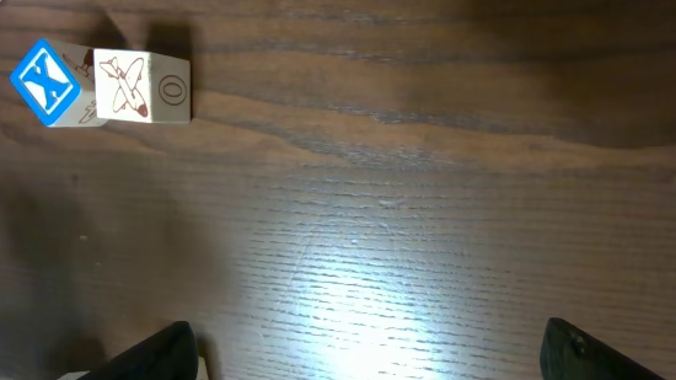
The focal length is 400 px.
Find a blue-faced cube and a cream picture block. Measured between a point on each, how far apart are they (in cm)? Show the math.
Blue-faced cube: at (52, 79), depth ≈ 18.1 cm
Cream picture block: at (141, 79), depth ≈ 17.1 cm
Difference across the image ≈ 4.7 cm
Depth difference = 18.1 - 17.1 = 1.0 cm
Distance = √(difference across the image² + depth difference²) = √(4.7² + 1.0²) = 4.8 cm
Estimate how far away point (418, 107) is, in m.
0.178
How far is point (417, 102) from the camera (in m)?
0.178
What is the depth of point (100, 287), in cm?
23.9
